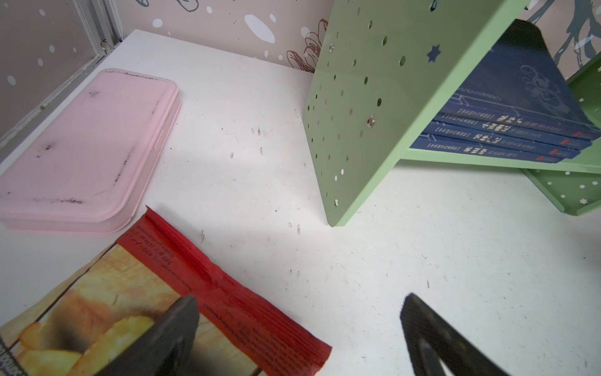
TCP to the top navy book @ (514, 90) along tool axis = 12 centimeters
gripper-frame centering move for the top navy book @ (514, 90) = 18 centimeters right, then 7 centimeters up
